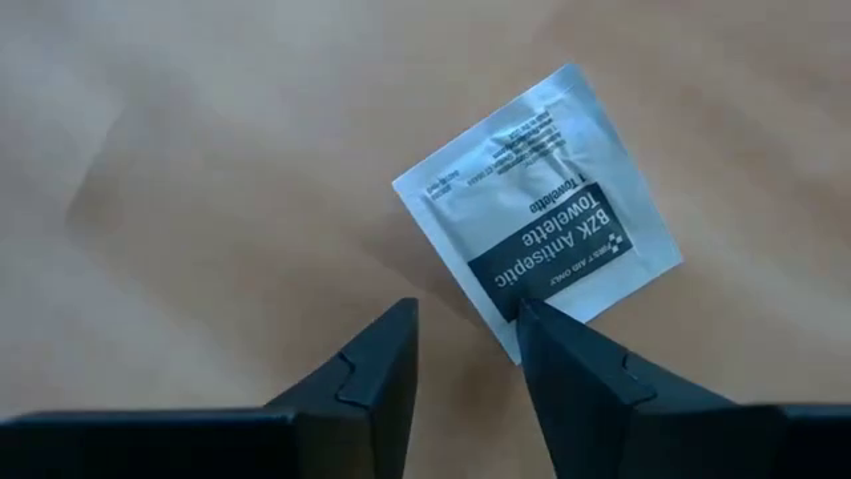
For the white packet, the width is 4.9 cm.
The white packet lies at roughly 9.8 cm from the camera.
